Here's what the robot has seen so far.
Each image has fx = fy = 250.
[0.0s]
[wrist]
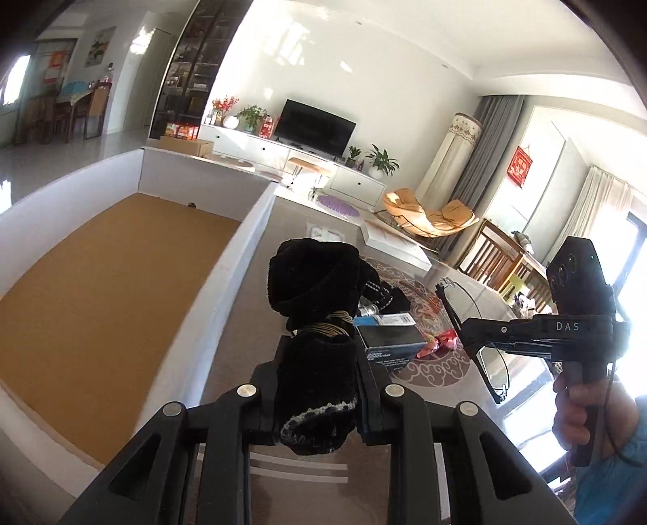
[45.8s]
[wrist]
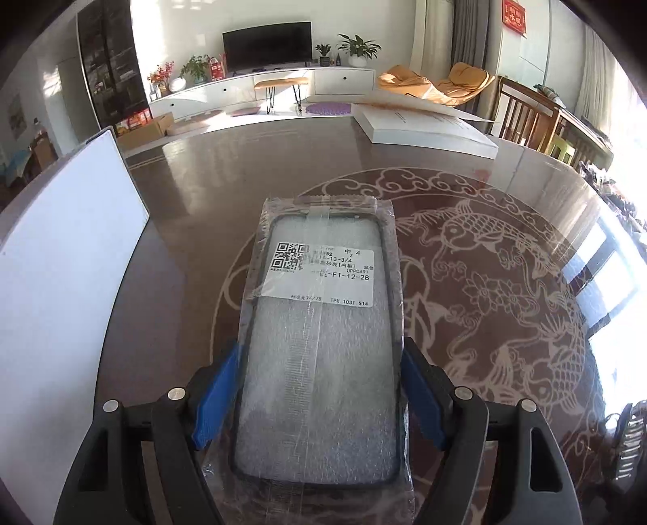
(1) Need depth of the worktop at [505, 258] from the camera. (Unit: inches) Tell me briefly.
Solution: 6.0 in or so.
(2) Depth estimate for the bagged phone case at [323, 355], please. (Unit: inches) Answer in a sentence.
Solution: The depth is 4.2 in.
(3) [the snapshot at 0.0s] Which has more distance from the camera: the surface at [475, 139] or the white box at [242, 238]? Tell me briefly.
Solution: The surface at [475, 139], I'd say.
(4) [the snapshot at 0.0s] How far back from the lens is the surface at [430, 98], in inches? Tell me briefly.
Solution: 90.5 in, roughly.
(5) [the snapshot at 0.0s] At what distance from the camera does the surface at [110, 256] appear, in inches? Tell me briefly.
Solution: Close to 10.3 in.
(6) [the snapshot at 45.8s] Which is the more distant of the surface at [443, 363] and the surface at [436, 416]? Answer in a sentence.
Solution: The surface at [443, 363] is the more distant one.
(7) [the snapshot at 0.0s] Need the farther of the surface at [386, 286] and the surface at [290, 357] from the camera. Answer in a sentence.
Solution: The surface at [386, 286] sits farther back.
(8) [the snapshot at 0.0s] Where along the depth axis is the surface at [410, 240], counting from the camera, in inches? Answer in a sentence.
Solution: It's 28.6 in away.
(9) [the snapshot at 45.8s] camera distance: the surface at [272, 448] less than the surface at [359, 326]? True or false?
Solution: True.
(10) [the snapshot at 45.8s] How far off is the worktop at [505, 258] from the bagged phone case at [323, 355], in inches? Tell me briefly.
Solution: Around 6.3 in, point to point.
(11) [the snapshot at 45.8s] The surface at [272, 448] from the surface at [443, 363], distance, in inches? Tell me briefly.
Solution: Around 3.6 in.
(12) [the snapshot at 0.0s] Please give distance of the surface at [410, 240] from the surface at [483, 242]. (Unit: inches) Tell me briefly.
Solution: About 80.4 in apart.
